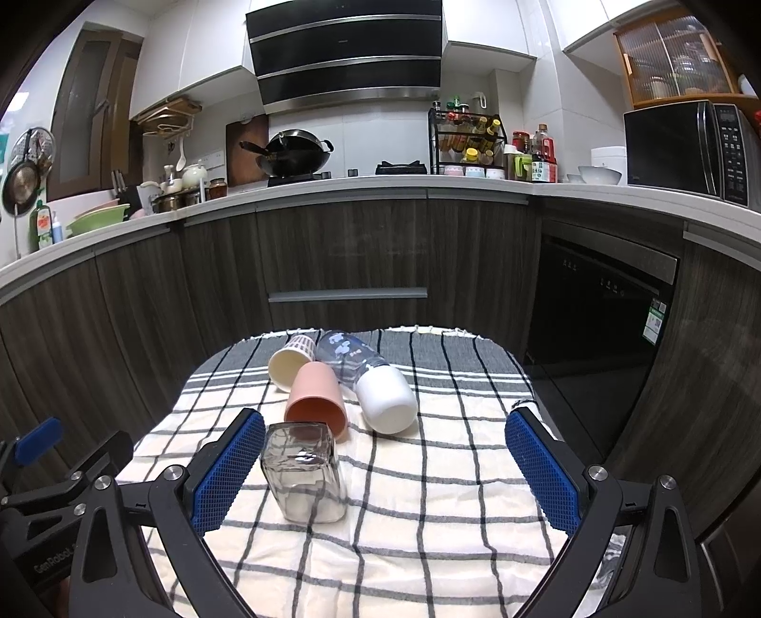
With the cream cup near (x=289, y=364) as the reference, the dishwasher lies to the right in the picture.
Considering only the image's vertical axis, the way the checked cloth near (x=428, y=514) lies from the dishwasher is down.
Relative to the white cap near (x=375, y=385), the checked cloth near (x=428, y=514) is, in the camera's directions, 0.054 m right, 0.111 m down and 0.106 m back.
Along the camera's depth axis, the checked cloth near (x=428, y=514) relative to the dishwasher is closer.
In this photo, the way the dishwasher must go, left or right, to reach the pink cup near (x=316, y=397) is left.
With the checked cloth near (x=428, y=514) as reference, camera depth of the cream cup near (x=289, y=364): farther.
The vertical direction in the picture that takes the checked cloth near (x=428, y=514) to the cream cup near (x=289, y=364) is up.
